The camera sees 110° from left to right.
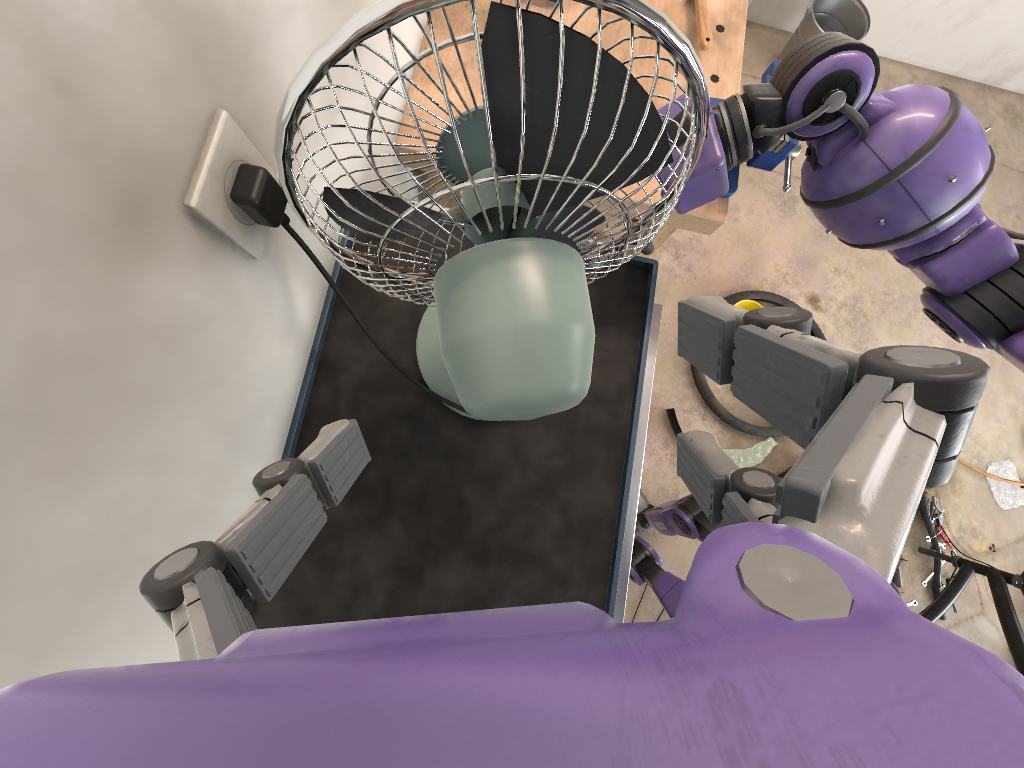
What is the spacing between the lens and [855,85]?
0.305 meters

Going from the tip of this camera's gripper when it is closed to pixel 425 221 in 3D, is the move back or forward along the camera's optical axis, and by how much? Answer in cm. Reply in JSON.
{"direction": "forward", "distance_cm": 13.3}

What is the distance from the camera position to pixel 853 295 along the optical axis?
1685mm

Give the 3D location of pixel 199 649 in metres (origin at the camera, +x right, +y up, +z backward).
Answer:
(-0.057, -0.048, -0.065)

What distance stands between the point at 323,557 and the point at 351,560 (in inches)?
1.38

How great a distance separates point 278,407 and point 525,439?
312mm

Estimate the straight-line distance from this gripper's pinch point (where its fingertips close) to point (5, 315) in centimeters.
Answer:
26.2

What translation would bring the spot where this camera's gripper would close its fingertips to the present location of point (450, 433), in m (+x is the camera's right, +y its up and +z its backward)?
(-0.085, -0.054, -0.347)

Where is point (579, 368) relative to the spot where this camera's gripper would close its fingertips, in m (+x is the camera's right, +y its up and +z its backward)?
(0.039, 0.023, -0.065)

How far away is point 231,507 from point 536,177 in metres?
0.442

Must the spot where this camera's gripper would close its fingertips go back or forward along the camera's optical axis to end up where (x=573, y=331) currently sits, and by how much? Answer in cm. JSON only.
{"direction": "forward", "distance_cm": 5.9}

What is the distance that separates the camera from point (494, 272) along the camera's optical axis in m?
0.199

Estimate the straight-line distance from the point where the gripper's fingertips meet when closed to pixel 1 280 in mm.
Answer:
262

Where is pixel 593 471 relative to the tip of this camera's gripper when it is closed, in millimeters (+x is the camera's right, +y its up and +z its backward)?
(113, -108, -357)

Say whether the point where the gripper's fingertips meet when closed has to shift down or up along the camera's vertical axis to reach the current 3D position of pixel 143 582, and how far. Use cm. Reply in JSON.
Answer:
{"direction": "down", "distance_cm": 3.1}

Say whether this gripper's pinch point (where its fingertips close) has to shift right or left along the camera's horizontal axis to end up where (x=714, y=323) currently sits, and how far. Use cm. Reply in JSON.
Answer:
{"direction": "right", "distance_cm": 5.7}

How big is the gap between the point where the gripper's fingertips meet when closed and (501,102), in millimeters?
168

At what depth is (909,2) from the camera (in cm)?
168.1

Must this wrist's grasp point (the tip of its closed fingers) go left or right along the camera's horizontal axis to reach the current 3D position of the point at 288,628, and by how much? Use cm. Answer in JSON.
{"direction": "left", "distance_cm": 2.7}

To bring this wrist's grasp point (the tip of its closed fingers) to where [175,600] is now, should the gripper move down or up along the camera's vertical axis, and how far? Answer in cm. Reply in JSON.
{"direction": "down", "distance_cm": 3.5}
